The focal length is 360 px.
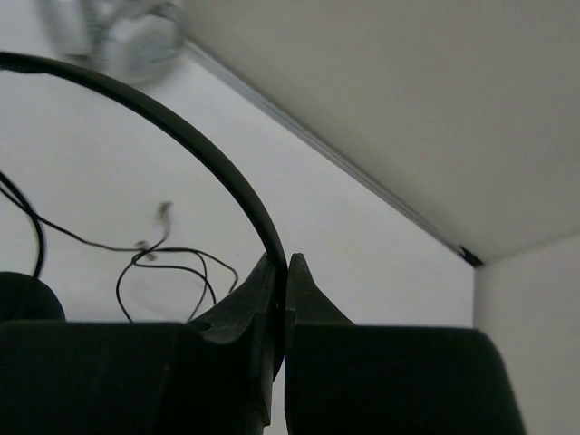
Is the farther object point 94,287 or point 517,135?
point 517,135

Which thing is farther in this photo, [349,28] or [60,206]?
[349,28]

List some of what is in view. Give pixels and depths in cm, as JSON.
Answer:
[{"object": "thin headband", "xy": [186, 131], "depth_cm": 11.2}]

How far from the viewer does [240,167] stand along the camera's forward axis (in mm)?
530

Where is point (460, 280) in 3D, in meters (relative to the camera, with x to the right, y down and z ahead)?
(0.318, 0.128, 0.692)

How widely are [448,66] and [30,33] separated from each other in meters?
0.55

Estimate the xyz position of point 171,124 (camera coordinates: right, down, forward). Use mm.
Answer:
(-39, -28, 110)

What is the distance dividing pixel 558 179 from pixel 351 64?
0.38 metres

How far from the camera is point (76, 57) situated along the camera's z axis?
0.42m

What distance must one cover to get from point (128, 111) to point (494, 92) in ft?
1.66

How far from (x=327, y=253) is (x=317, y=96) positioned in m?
0.27

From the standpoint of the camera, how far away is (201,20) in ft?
1.86

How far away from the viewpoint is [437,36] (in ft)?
1.53

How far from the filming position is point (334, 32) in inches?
20.05

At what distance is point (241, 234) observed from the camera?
0.49 metres

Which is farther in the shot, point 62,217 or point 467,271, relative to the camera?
point 467,271

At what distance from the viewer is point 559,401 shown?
19.14 inches

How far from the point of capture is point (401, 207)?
0.69 meters
